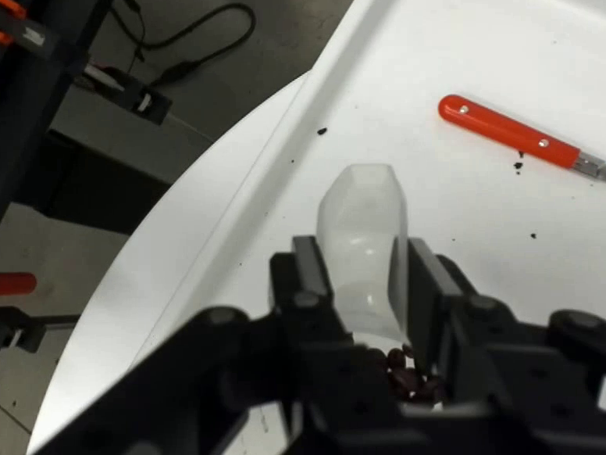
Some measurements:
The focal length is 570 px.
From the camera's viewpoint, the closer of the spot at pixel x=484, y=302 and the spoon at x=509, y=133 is the spot at pixel x=484, y=302.
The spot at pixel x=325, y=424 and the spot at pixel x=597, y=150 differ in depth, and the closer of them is the spot at pixel x=325, y=424.
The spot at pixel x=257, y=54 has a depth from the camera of 48.2 inches.
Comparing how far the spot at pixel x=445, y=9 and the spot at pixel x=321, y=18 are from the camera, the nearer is the spot at pixel x=445, y=9.
